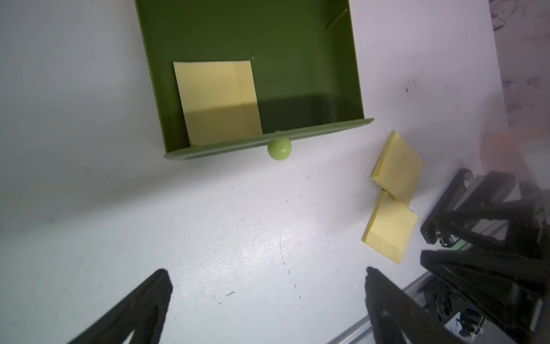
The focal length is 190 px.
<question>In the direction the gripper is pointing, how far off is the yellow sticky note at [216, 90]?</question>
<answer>151 millimeters.</answer>
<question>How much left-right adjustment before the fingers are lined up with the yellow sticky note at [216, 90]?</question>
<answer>Left by 58 millimeters.</answer>
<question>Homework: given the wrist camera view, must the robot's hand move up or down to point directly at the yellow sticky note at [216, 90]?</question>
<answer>Up.</answer>
